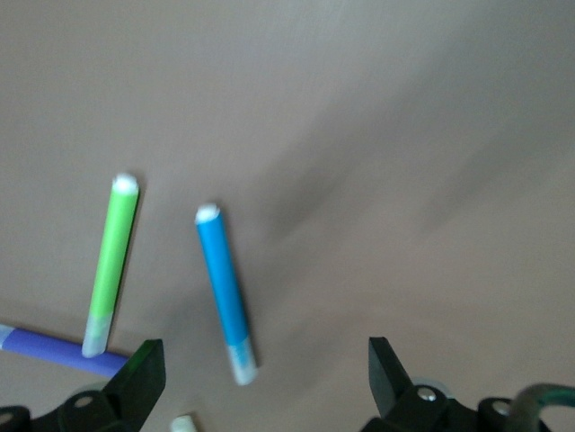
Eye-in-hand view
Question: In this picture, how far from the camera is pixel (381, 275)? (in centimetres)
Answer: The photo places pixel (381, 275) at a depth of 23.7 centimetres.

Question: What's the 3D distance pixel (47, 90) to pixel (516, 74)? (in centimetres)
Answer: The Euclidean distance from pixel (47, 90) to pixel (516, 74) measures 27.4 centimetres.

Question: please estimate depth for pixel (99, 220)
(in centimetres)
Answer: The estimated depth of pixel (99, 220) from the camera is 22.5 centimetres.

